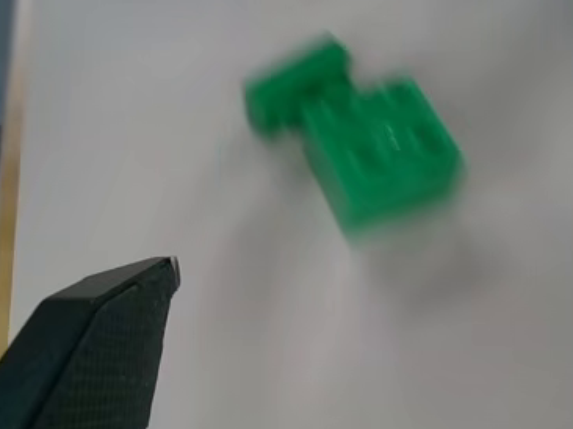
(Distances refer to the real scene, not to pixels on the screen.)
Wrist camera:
the spot at pixel [356, 163] to the spot at pixel [318, 265] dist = 0.03 m
depth at the spot at pixel [115, 320] = 0.08 m
the spot at pixel [33, 77] depth estimate = 0.20 m
farther one between the spot at pixel [60, 329] and the spot at pixel [288, 173] = The spot at pixel [288, 173]
the spot at pixel [318, 265] range from camera = 0.16 m
the spot at pixel [154, 296]-to-spot at pixel [356, 163] depth gap = 0.06 m
